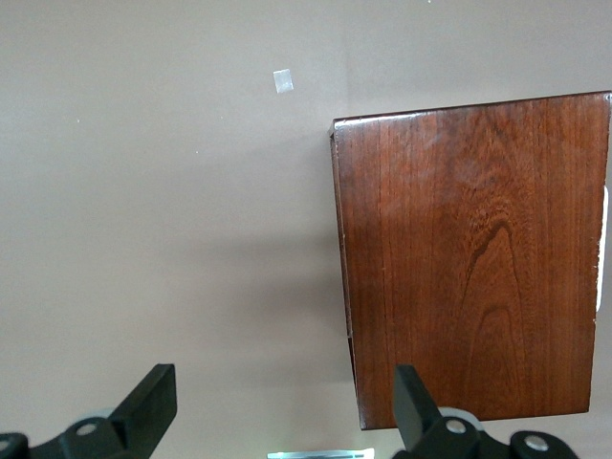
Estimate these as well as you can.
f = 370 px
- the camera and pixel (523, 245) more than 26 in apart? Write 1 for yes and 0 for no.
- 0
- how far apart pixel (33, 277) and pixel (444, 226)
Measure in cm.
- ~64.7 cm
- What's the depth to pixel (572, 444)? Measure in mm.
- ~663 mm
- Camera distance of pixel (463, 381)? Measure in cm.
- ~40.5 cm
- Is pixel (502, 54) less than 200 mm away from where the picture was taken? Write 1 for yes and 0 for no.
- 0
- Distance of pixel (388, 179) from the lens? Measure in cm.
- ~35.6 cm
